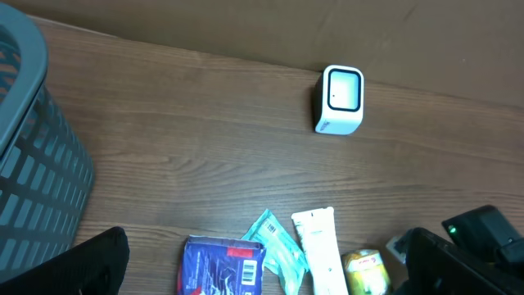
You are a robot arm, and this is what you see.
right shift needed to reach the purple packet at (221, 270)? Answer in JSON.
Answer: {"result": false}
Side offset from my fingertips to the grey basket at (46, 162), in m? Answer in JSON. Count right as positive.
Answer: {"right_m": -0.229}
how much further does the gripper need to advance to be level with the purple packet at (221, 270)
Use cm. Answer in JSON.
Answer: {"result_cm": 19.2}
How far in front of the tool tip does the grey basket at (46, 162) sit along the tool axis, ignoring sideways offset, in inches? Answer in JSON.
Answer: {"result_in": 6.8}
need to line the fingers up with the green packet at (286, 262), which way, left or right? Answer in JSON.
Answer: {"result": "right"}
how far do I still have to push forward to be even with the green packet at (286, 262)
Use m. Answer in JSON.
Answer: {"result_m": 0.236}
